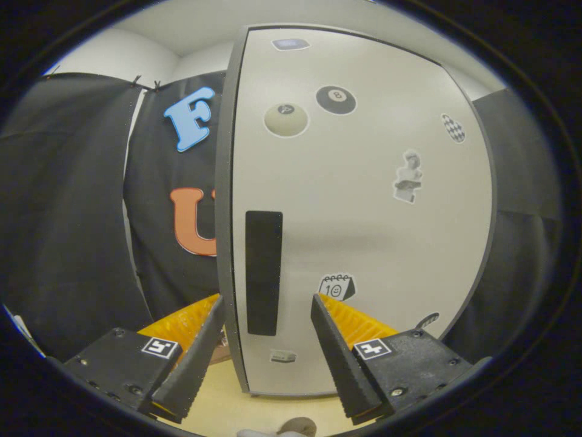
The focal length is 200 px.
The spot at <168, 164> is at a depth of 791 millimeters.
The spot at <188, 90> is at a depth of 757 millimeters.
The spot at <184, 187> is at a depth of 789 millimeters.
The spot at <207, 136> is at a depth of 768 millimeters.
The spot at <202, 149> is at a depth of 775 millimeters.
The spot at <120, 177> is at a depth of 728 millimeters.
